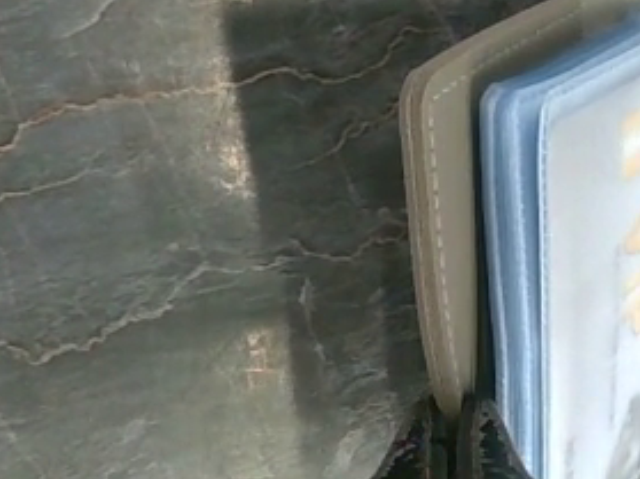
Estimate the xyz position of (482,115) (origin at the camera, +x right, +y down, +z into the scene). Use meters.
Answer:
(0.023, -0.017, 0.126)

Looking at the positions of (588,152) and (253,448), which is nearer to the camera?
(588,152)

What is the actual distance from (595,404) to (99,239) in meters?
0.09

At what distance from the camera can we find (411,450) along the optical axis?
0.12m

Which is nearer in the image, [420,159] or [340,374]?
[420,159]

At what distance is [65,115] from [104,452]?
0.06 meters

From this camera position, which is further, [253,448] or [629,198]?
[253,448]

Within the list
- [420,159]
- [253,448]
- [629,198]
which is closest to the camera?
[420,159]

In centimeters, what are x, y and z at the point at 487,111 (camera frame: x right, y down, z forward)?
(2.3, -1.8, 12.5)

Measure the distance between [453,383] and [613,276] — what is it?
0.114ft

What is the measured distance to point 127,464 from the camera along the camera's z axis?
163 millimetres

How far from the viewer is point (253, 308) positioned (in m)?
0.16

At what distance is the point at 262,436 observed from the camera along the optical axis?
171 mm

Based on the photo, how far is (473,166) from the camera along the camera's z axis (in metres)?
0.13

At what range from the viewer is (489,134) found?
12.5 cm

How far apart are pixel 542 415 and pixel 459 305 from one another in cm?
2.5

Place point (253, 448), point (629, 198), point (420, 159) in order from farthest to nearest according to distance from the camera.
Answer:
point (253, 448) → point (629, 198) → point (420, 159)

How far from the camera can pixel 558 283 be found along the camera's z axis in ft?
0.43

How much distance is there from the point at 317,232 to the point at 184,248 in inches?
0.92

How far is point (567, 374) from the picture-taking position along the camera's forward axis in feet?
0.46

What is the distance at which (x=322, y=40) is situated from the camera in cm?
15.0

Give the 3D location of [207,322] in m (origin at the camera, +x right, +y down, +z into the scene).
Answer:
(-0.019, 0.014, 0.159)

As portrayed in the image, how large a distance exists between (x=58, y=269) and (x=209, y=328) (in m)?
0.03
